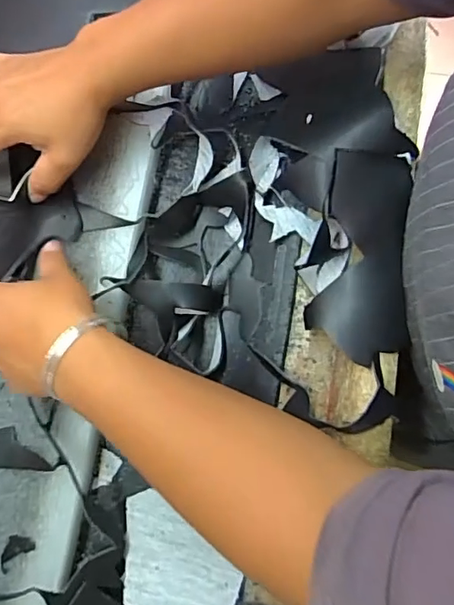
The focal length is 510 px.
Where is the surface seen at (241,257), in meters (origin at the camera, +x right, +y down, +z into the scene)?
(0.014, -0.042, 0.461)

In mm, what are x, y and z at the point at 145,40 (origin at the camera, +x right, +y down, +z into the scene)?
(-59, -192, 357)

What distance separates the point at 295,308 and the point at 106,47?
0.26m

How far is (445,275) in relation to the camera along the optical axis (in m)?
0.24

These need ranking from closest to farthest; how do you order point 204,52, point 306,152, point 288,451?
point 288,451 → point 204,52 → point 306,152

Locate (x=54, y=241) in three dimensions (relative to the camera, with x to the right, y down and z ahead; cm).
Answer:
(-14.6, -5.3, 42.8)

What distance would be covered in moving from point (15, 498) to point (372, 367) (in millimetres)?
300

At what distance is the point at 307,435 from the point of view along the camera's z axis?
325 mm

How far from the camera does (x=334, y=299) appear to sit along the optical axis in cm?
41.3

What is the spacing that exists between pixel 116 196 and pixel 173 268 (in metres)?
0.08

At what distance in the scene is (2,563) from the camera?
0.42 m

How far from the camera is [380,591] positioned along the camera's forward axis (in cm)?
24.7

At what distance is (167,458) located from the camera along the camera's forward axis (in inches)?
12.12

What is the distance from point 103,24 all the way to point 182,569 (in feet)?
1.42

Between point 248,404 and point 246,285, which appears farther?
point 246,285

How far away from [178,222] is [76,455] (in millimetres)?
210

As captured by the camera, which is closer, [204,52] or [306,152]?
[204,52]

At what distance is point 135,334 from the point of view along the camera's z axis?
465 millimetres

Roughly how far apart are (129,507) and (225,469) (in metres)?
0.19

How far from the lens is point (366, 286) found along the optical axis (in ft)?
1.34

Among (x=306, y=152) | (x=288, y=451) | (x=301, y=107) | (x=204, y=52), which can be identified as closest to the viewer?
(x=288, y=451)

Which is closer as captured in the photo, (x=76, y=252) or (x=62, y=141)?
(x=62, y=141)

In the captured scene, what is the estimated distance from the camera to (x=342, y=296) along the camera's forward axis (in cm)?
41.1
